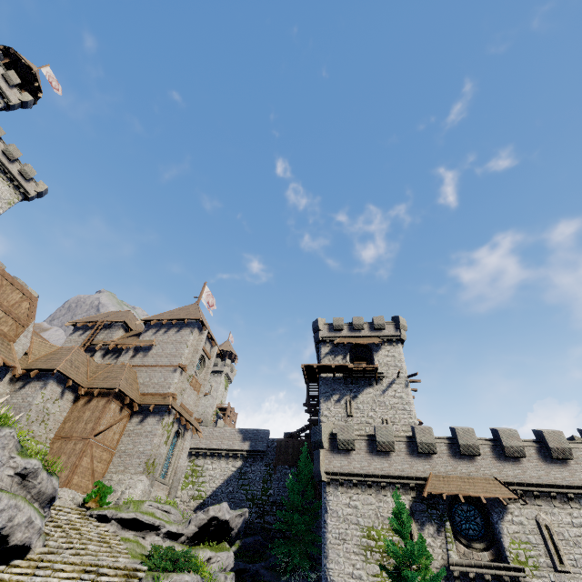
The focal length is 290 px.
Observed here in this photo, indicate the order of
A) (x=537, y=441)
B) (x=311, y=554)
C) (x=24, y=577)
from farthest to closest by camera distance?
(x=311, y=554) > (x=537, y=441) > (x=24, y=577)

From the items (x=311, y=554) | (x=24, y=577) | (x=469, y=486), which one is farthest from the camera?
(x=311, y=554)

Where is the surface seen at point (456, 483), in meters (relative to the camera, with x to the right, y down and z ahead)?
(11.52, 13.43, 20.31)

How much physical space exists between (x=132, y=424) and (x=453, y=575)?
24658mm

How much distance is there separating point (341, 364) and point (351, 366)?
1.13 metres

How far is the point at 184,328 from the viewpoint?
30.4 meters

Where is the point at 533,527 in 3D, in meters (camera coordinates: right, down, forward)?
(15.63, 15.28, 18.77)

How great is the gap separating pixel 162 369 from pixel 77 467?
9345 mm

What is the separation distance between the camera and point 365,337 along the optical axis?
36156mm

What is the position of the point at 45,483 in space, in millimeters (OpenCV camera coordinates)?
(-10698, 8365, 12656)

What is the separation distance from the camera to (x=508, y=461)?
21016 mm

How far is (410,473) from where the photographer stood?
2138 cm

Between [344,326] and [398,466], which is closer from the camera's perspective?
[398,466]

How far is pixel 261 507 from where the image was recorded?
32500 mm

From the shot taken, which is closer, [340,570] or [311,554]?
[340,570]

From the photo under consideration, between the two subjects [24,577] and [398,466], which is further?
[398,466]

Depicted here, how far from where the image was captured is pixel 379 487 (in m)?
21.4

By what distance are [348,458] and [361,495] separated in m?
2.40

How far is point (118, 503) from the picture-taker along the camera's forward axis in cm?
1927

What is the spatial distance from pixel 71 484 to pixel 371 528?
2013cm

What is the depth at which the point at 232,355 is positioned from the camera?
78.9 m

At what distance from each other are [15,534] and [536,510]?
2839 cm

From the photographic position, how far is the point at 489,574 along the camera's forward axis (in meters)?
17.4
